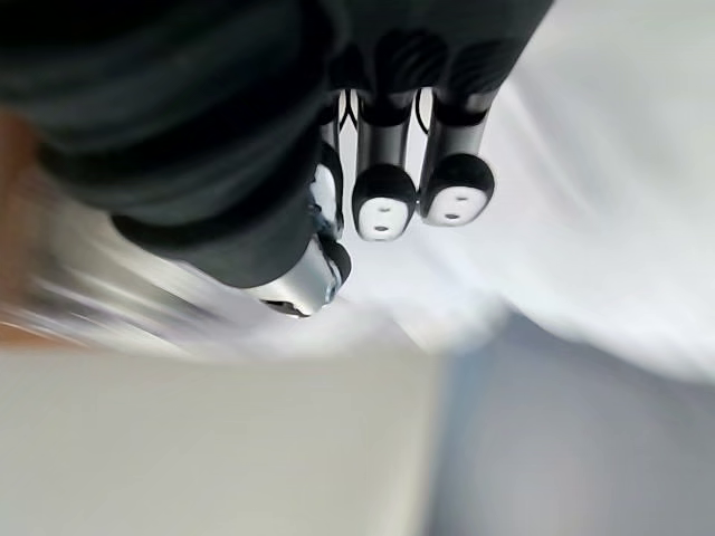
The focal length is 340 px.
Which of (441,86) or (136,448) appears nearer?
(441,86)

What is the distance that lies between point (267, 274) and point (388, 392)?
112.3 centimetres

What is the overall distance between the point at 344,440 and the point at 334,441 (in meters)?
0.036

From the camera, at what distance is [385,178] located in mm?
117

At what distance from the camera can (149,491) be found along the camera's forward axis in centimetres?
75.1

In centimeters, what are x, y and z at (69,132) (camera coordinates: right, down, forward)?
(-4.2, -2.3, 5.1)

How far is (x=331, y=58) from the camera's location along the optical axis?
6.4 cm

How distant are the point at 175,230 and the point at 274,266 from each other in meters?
0.027

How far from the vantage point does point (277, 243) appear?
3.26 inches

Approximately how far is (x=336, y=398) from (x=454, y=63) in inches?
40.84

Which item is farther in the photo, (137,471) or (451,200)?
(137,471)

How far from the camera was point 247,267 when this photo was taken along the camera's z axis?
86mm

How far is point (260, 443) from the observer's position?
892 mm

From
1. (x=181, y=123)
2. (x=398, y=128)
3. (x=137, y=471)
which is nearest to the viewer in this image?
(x=181, y=123)

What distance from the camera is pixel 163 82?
46 mm

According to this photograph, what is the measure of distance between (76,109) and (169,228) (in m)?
0.026

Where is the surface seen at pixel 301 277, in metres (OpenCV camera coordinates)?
(-0.015, -0.001, 0.106)

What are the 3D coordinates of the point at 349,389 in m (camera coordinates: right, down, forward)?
(0.002, 0.338, 1.054)

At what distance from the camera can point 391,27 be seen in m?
0.066

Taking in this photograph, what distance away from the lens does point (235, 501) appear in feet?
2.765

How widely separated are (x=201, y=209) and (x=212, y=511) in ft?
3.242

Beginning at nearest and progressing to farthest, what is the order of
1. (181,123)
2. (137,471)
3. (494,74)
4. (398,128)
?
(181,123)
(494,74)
(398,128)
(137,471)
